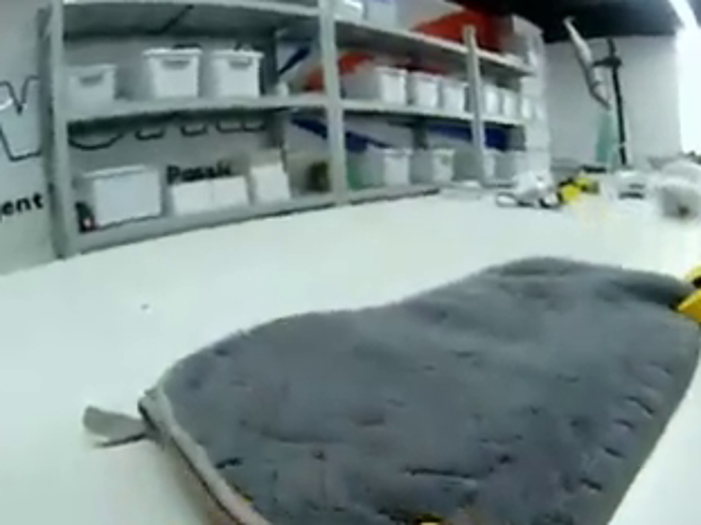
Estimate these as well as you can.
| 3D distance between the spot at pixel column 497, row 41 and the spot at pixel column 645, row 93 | 206.7 cm |
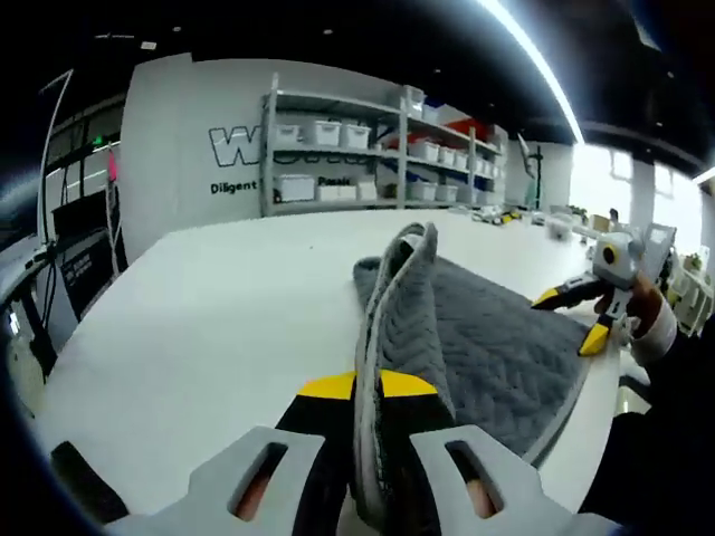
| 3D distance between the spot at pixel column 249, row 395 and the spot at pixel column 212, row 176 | 265.5 cm |
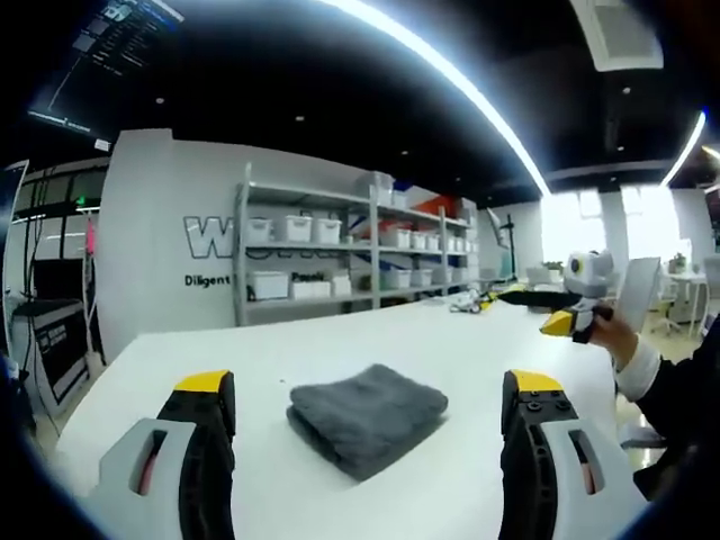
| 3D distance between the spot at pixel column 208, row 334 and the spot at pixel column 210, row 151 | 266.5 cm |
